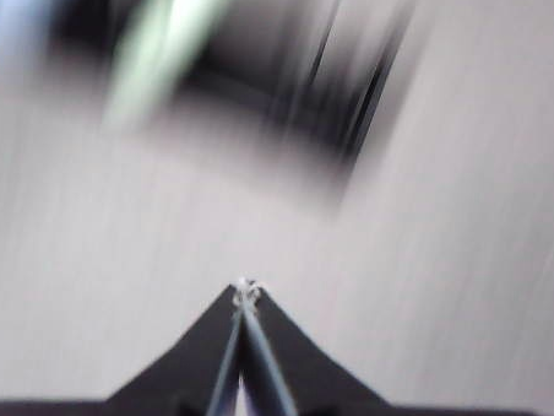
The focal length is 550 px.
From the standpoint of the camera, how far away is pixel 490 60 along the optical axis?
0.603 m

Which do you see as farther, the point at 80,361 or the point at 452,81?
the point at 452,81

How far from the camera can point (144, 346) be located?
0.445m

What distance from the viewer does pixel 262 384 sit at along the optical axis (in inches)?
3.99

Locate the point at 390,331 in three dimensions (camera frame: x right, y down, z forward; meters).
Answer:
(0.094, 0.103, 0.469)

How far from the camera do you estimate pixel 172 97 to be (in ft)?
1.746

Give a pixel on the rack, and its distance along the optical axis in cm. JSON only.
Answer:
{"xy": [337, 93], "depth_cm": 55.0}

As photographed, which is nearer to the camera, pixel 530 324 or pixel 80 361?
pixel 80 361

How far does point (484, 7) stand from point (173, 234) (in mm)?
435

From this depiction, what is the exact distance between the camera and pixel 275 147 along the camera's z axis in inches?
20.80

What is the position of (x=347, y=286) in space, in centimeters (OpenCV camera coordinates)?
(6.0, 6.8, 48.2)

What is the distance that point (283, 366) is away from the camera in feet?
0.300

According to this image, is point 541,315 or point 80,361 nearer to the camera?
point 80,361

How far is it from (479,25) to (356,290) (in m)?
0.345

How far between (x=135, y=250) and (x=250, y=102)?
0.183 m

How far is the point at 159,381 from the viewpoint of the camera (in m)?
0.085

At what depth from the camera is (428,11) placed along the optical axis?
0.623 metres

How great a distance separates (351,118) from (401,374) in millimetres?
229
